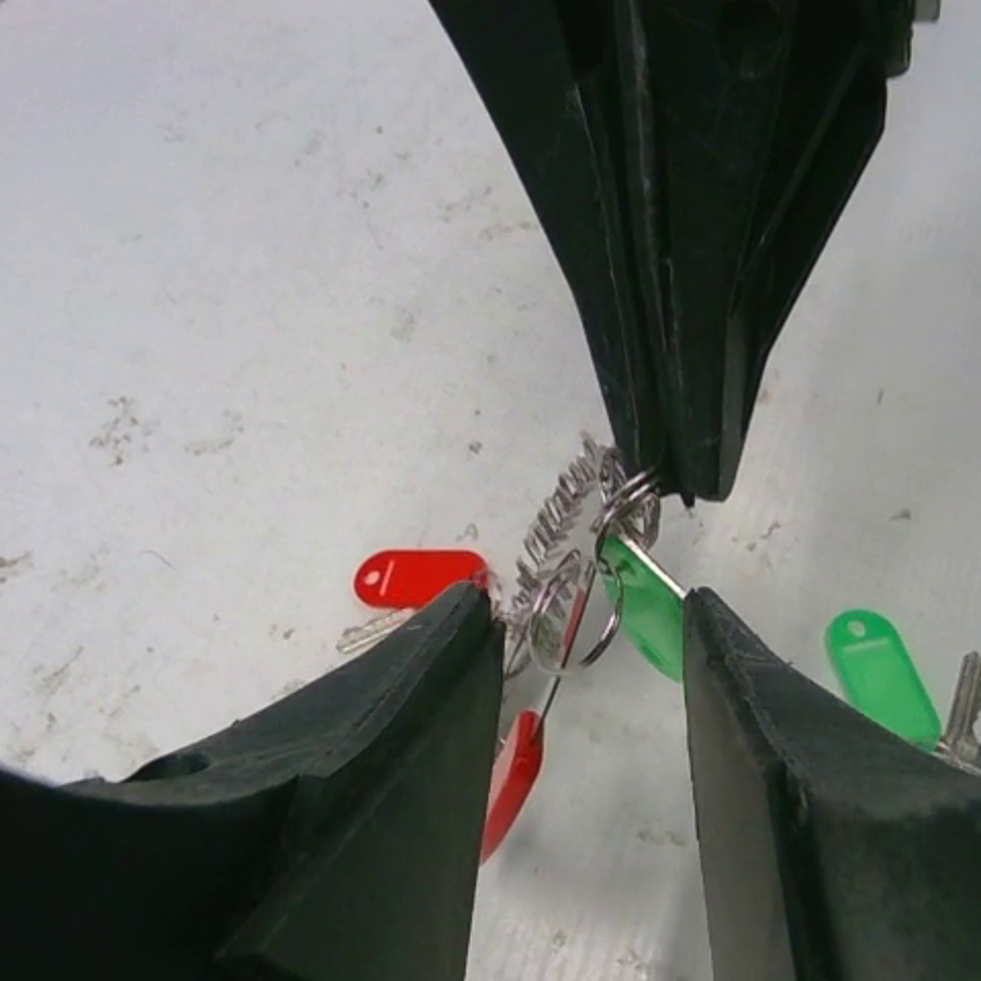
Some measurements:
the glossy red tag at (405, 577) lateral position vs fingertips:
Left: 68 mm.
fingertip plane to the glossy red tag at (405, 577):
91 mm.
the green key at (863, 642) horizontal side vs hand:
Right.
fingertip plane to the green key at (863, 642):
57 mm.
